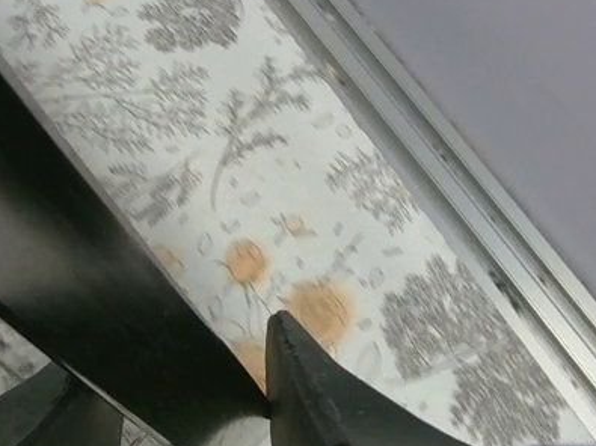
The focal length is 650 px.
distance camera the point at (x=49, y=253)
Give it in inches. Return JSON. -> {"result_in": 3}
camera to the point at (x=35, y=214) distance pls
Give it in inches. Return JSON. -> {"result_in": 3}
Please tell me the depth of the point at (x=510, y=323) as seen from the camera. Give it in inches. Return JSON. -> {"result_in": 12}
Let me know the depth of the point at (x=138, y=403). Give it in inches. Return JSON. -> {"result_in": 4}
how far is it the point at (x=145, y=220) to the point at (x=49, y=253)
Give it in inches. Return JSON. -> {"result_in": 9}
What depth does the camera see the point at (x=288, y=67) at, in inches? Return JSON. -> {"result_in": 13}
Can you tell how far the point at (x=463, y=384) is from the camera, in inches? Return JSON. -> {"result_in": 12}
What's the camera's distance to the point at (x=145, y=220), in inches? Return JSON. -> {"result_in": 12}
